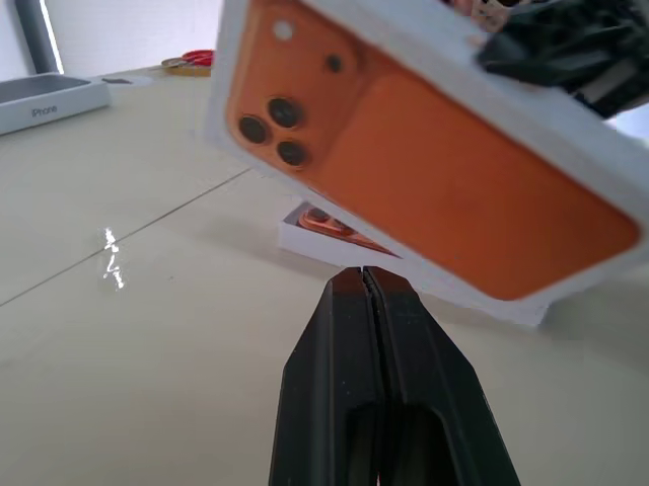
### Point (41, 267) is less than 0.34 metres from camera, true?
yes

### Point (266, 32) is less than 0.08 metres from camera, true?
no

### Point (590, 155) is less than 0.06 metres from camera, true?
no

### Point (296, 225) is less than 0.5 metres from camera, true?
yes

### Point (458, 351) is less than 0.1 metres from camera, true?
yes

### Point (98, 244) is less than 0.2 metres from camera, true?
no

